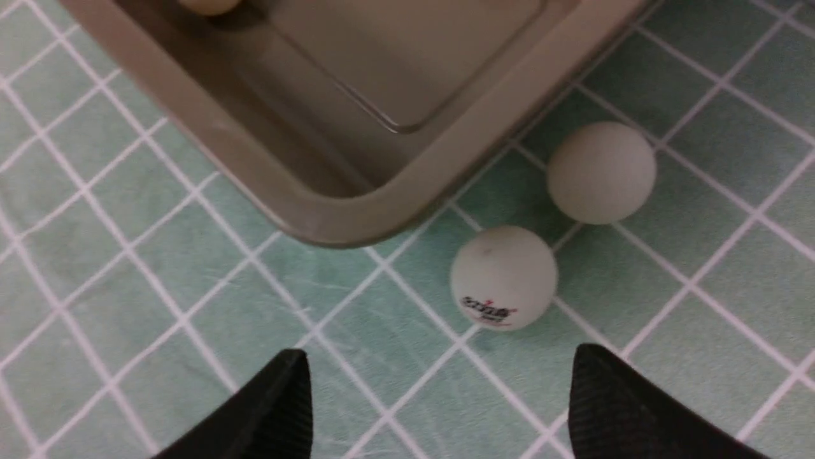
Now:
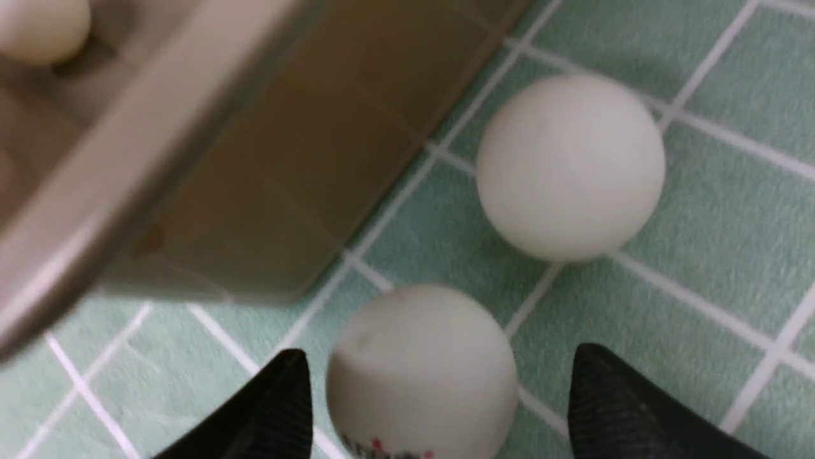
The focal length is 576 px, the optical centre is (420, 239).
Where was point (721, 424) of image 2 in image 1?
[654, 318]
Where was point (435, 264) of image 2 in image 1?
[505, 212]
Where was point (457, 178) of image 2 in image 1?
[523, 162]
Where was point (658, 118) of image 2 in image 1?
[651, 146]
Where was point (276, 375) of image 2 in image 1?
on the gripper
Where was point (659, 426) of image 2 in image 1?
on the gripper
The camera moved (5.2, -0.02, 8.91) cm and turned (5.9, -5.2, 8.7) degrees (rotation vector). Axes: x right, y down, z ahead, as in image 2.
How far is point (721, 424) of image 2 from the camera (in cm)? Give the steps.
In image 1: (654, 318)
Lens distortion: small
With the camera's turn undone = (654, 318) rotated by (-5.9, 5.2, -8.7) degrees = (737, 341)
Parallax in y = 341 − 424 = -83 px
Pixels from centre = 341 − 239 = 102 px
Depth = (focal length × move down − pixels from centre × move ahead) ÷ parallax = (576 × (-0.02) − 102 × 8.91) ÷ (-83) = (-11.52 − 908.82) ÷ (-83) = -920.34 ÷ (-83) = 11.1 cm
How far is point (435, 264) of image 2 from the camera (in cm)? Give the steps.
In image 1: (505, 212)
Lens distortion: small
With the camera's turn undone = (505, 212) rotated by (-5.9, 5.2, -8.7) degrees = (558, 254)
Parallax in x = 558 − 435 = 123 px
Pixels from centre = 558 − 420 = 138 px
Depth = (focal length × move right − pixels from centre × move ahead) ÷ parallax = (576 × 5.2 − 138 × 8.91) ÷ 123 = (2995.2 − 1229.58) ÷ 123 = 1765.62 ÷ 123 = 14.4 cm
